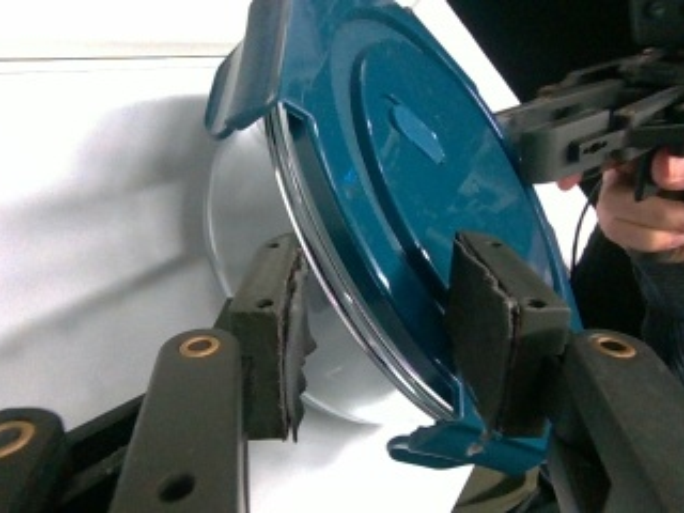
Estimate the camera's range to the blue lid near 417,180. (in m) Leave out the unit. 0.132
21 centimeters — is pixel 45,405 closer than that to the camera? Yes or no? Yes.
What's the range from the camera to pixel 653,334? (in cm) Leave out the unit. 31.5
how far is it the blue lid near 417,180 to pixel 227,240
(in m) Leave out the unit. 0.077
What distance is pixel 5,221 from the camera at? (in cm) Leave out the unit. 12.7
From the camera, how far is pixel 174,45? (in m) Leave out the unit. 0.186
